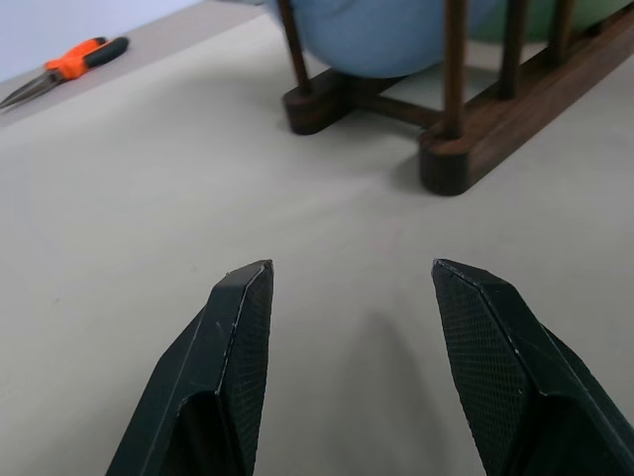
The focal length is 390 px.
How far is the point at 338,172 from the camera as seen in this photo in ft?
0.61

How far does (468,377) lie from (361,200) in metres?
0.10

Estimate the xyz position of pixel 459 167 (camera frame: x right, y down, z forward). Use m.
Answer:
(0.055, -0.028, 0.152)

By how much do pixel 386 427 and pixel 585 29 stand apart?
21.6 centimetres

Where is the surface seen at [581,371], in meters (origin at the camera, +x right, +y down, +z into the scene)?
(0.042, 0.021, 0.062)

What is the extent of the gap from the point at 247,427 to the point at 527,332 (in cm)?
5.2

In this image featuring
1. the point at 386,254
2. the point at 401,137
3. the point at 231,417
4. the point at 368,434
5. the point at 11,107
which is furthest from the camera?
the point at 11,107

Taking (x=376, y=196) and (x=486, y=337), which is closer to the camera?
(x=486, y=337)

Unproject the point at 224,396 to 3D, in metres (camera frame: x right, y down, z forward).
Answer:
(-0.015, 0.025, 0.061)

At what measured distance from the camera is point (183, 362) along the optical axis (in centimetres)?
6.4

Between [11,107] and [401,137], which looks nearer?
[401,137]

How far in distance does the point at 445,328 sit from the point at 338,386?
0.03 metres

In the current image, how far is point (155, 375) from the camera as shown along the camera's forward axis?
6.4 cm

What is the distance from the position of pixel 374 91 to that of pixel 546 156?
9.9cm

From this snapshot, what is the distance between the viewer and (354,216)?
160 millimetres

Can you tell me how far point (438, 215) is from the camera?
152mm

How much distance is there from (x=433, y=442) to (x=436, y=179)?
10.0 centimetres

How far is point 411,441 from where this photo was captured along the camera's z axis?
0.300 feet

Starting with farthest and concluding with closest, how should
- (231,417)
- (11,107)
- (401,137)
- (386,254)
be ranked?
(11,107) → (401,137) → (386,254) → (231,417)

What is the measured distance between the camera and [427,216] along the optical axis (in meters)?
0.15

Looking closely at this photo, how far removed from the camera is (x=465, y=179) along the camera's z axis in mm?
156

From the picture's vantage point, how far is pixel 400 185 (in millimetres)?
170
